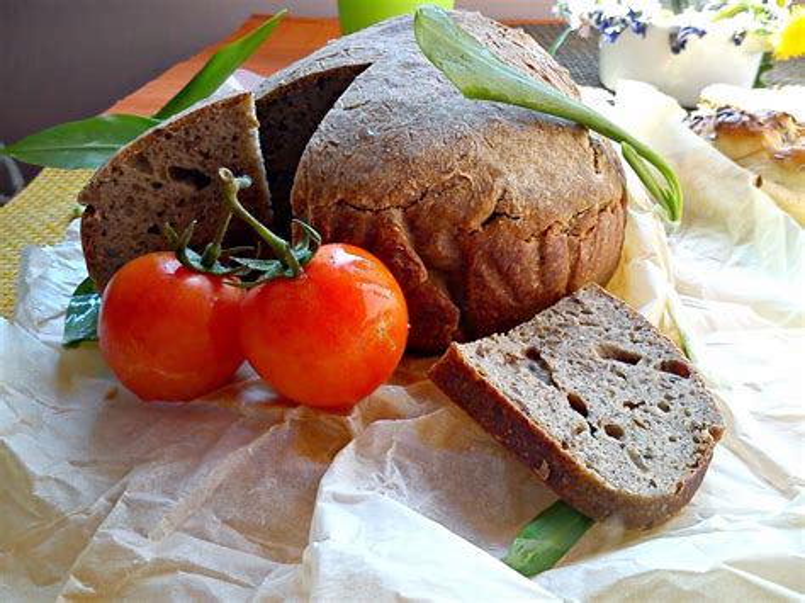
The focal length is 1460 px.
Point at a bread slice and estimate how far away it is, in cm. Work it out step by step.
Position in the image: (593, 405)
Opposite edges: (454, 343), (705, 469)
Span in pixels = sqrt((705 - 454)^2 + (469 - 343)^2) = 281 px
Actual span: about 10.8 cm
Depth = focal length * actual span / span in pixels = 1460 * 10.8 / 281 = 56.1 cm
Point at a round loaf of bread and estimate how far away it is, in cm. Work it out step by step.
Position in the image: (444, 179)
Opposite edges: (267, 80), (610, 270)
Span in pixels = sqrt((610 - 267)^2 + (270 - 80)^2) = 392 px
Actual span: about 16.3 cm
Depth = focal length * actual span / span in pixels = 1460 * 16.3 / 392 = 60.7 cm
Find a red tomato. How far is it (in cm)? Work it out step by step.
Position in the image: (326, 328)
Opposite edges: (253, 366), (399, 289)
Span in pixels = sqrt((399 - 253)^2 + (366 - 289)^2) = 165 px
Actual span: about 6.3 cm
Depth = focal length * actual span / span in pixels = 1460 * 6.3 / 165 = 55.7 cm
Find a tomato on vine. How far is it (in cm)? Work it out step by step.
Position in the image: (265, 325)
Opposite edges: (102, 315), (405, 318)
Span in pixels = sqrt((405 - 102)^2 + (318 - 315)^2) = 303 px
Actual span: about 11.7 cm
Depth = focal length * actual span / span in pixels = 1460 * 11.7 / 303 = 56.4 cm
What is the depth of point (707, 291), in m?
0.68
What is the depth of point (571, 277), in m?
0.63
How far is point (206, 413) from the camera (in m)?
0.59
